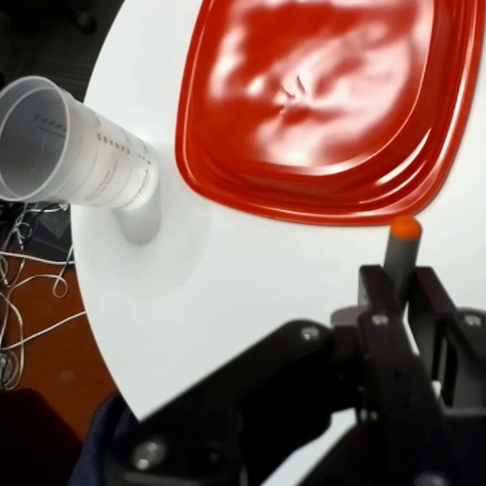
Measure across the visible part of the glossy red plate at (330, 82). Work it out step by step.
True size ≈ 24.0 cm
Edge pixels: (179, 112), (468, 112)
Size in the image = 468 - 179 = 289 px
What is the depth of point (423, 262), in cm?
34.8
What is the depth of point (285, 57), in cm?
38.2
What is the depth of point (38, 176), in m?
0.402
